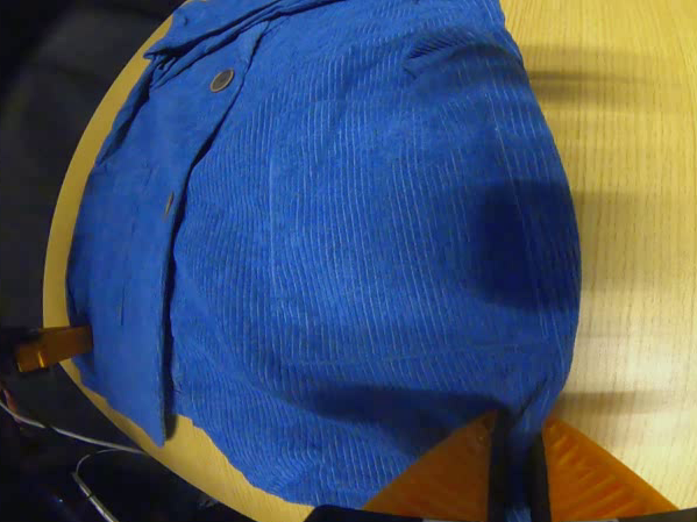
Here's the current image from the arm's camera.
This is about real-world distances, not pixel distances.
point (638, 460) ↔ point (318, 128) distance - 21 centimeters.
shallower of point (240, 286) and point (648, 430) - Point (648, 430).
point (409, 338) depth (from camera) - 13 centimeters.
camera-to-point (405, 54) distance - 16 centimeters.
